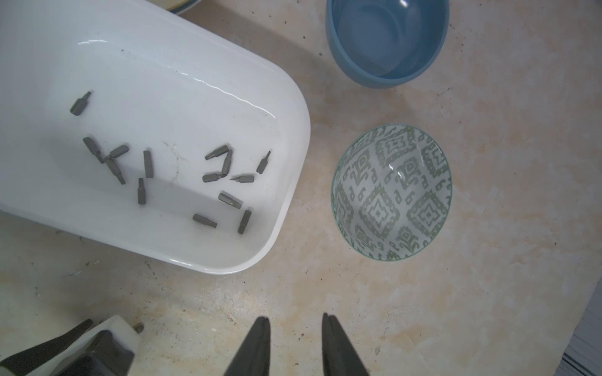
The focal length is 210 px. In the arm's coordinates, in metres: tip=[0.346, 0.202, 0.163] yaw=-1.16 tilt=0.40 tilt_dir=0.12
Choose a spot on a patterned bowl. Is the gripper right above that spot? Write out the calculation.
Patterned bowl: pixel (391, 192)
Spot straight below the gripper: (286, 232)
Error right in the picture ≈ 0.119 m
Error up in the picture ≈ 0.044 m
Picture right, in the arm's axes = (cos(yaw), sin(yaw)) = (cos(-1.16), sin(-1.16)) = (0.399, -0.917)
Picture up, in the arm's axes = (-sin(yaw), cos(yaw)) = (0.917, 0.399)
Move = error right × picture right + error up × picture up = 0.119 × (0.399, -0.917) + 0.044 × (0.917, 0.399) = (0.088, -0.092) m
Target = tip + move = (0.346, 0.202) + (0.088, -0.092) = (0.434, 0.110) m
Length of the move = √(0.088² + (-0.092)²) = 0.127 m
Lined up (within 0.02 m)? 0.127 ≥ 0.02, so no
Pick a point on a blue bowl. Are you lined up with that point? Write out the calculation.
Blue bowl: pixel (358, 75)
Spot straight below the gripper: (286, 232)
Error right in the picture ≈ 0.065 m
Error up in the picture ≈ 0.149 m
Picture right, in the arm's axes = (cos(yaw), sin(yaw)) = (cos(-1.16), sin(-1.16)) = (0.399, -0.917)
Picture up, in the arm's axes = (-sin(yaw), cos(yaw)) = (0.917, 0.399)
Move = error right × picture right + error up × picture up = 0.065 × (0.399, -0.917) + 0.149 × (0.917, 0.399) = (0.163, 0.000) m
Target = tip + move = (0.346, 0.202) + (0.163, 0.000) = (0.509, 0.202) m
Length of the move = √(0.163² + 0.000²) = 0.163 m
Lined up (within 0.02 m)? 0.163 ≥ 0.02, so no
